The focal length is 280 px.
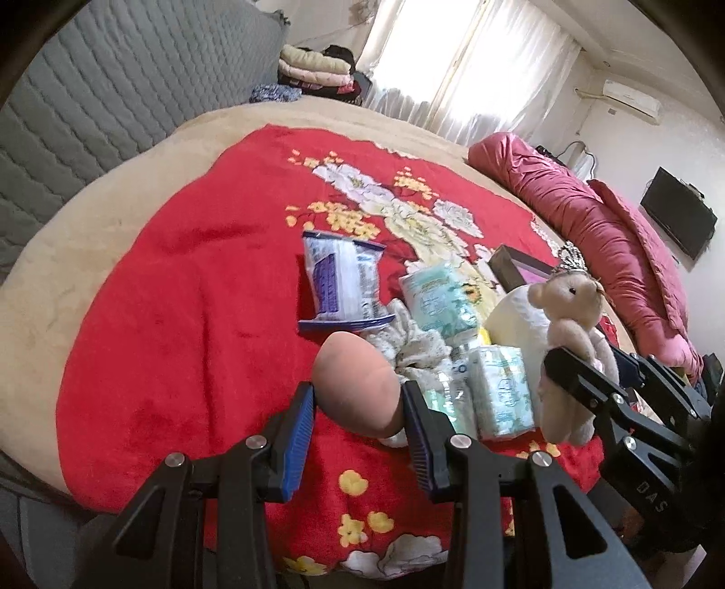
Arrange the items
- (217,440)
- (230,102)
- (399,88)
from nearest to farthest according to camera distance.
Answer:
(217,440), (230,102), (399,88)

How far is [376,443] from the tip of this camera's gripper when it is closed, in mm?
65

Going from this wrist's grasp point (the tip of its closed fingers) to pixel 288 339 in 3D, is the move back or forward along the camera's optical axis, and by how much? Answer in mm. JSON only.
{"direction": "forward", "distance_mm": 62}

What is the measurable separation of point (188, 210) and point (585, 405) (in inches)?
14.54

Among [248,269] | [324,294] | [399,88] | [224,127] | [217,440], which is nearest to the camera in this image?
[217,440]

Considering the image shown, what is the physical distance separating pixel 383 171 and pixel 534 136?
3.261m

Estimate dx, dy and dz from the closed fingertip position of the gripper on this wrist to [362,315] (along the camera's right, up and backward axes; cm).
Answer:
(0.2, 3.6, -6.6)

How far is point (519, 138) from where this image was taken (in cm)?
96.1

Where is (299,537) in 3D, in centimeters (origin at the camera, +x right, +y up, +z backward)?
(-3.5, -12.8, -12.1)

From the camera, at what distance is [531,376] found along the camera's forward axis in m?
0.206

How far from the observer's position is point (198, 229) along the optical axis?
0.234m

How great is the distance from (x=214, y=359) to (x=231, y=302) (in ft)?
0.171

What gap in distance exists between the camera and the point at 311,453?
153 millimetres

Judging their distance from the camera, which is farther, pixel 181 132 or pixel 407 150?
pixel 407 150

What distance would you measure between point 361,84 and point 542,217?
2.059 meters

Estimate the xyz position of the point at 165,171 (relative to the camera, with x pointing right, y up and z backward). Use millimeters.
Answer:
(-302, 227, -311)

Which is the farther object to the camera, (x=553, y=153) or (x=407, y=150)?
(x=553, y=153)

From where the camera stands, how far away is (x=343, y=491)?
14.6 centimetres

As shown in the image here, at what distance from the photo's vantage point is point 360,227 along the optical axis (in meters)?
0.331

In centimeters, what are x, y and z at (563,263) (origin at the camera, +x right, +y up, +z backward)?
(12.7, 3.3, -13.8)

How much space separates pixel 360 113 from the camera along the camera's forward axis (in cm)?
113.1

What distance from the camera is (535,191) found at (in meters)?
0.909

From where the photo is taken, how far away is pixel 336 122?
79.9 centimetres

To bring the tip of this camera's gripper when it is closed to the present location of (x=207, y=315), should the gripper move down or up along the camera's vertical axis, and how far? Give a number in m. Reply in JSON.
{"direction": "up", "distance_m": 0.036}

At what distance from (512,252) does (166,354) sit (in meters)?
0.473

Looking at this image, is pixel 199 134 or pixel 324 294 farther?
pixel 199 134

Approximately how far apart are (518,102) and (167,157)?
3.355 meters
